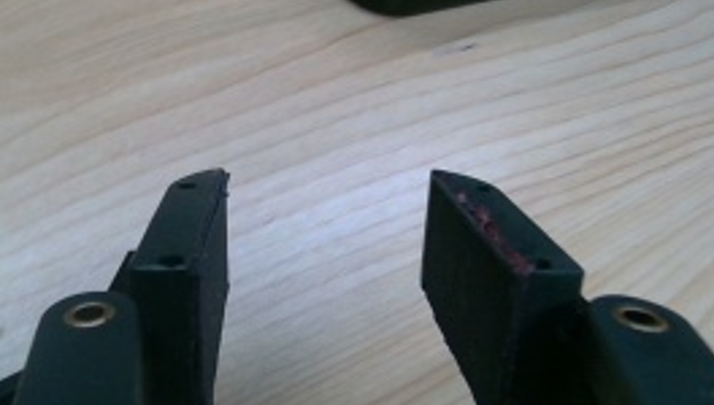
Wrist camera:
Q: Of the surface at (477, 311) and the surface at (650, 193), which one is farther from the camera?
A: the surface at (650, 193)
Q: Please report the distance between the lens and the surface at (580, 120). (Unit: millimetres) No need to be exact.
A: ~192 mm
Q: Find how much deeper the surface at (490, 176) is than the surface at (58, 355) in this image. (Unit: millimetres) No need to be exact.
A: ~113 mm
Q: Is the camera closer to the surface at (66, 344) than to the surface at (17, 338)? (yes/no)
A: yes
